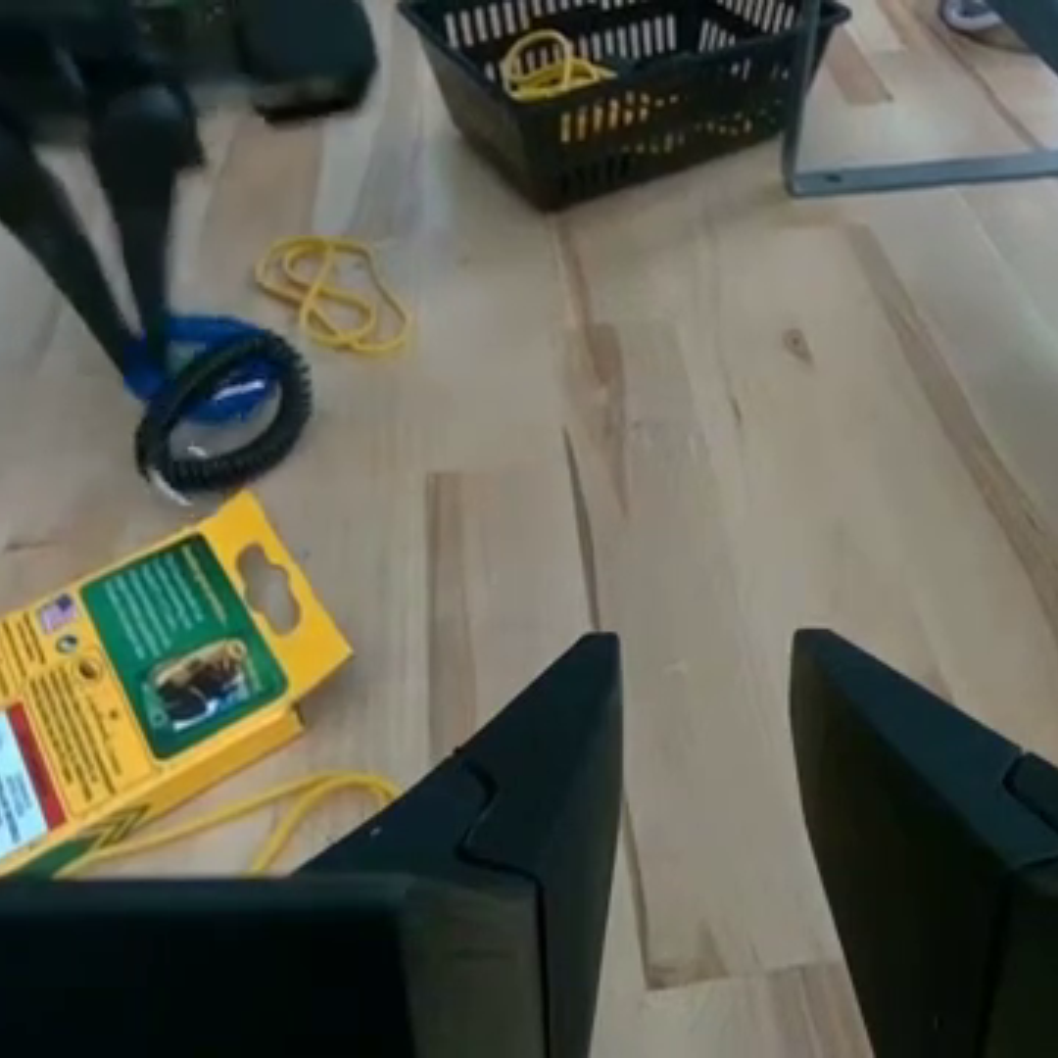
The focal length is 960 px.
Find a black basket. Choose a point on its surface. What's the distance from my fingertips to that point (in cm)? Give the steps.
Where the fingertips would meet: at (728, 687), depth ≈ 10.9 cm
Black basket: at (689, 104), depth ≈ 37.8 cm
Ahead = object depth - fingertip depth = 37.8 - 10.9 = 26.9 cm
Right of the fingertips ≈ 1.1 cm
Down from the fingertips ≈ -18.4 cm
Total distance = sqrt(ahead^2 + right^2 + down^2) = sqrt(26.9^2 + 1.1^2 + (-18.4)^2) = 32.6 cm
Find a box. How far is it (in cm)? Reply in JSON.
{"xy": [10, 750], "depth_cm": 21.9}
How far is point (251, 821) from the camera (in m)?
0.220
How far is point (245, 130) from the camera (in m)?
0.430
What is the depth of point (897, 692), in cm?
8.8
